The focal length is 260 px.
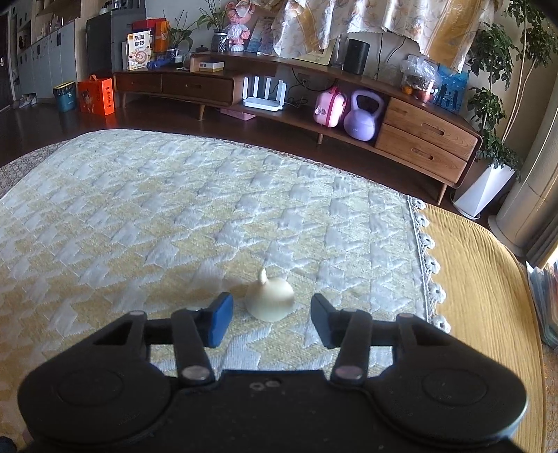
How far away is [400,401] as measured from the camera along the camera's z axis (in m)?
0.043

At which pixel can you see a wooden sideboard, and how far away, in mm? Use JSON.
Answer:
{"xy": [425, 139], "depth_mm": 1063}

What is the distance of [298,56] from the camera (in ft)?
4.107

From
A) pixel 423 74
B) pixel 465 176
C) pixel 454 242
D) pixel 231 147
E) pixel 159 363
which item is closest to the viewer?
pixel 159 363

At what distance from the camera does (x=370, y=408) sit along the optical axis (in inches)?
1.74

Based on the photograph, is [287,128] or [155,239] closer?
[155,239]

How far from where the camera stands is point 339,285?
19.2 cm

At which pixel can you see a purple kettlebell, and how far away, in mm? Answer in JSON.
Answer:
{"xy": [363, 117], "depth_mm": 1157}

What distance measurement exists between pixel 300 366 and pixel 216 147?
275mm

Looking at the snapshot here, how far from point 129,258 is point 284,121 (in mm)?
1346

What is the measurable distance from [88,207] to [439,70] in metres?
1.651

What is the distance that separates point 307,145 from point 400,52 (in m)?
0.839

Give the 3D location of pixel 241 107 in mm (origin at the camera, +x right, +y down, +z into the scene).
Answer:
(-190, -774, 1393)

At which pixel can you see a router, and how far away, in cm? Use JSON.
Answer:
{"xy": [263, 104], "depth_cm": 140.0}

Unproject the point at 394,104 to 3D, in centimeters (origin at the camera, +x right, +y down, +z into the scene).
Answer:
(57.9, -64.0, 102.9)

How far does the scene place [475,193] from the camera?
3.588ft

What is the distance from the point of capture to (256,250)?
0.207m

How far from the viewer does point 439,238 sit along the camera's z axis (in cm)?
25.4

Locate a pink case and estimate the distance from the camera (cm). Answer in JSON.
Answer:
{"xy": [330, 106], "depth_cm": 119.6}

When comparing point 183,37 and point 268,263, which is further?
point 183,37

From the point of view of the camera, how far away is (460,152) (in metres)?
1.005
